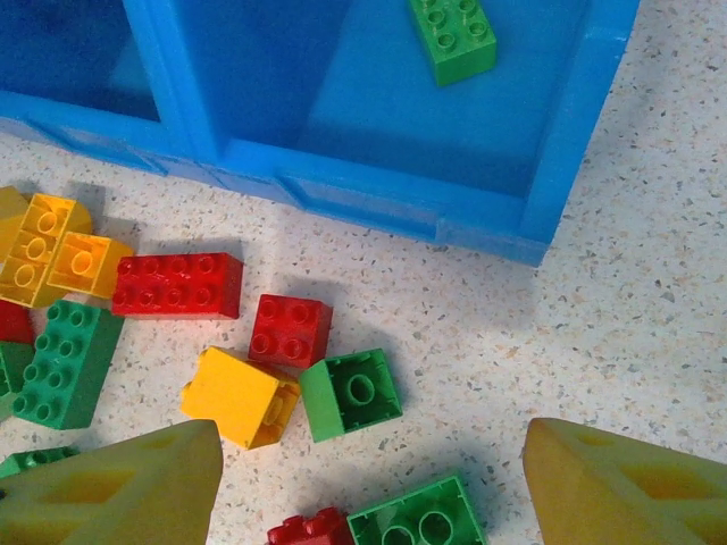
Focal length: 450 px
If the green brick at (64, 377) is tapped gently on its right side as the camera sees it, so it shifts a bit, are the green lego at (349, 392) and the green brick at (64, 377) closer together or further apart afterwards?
Further apart.

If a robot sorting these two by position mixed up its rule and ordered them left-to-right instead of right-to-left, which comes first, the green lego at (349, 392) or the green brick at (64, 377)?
The green brick.

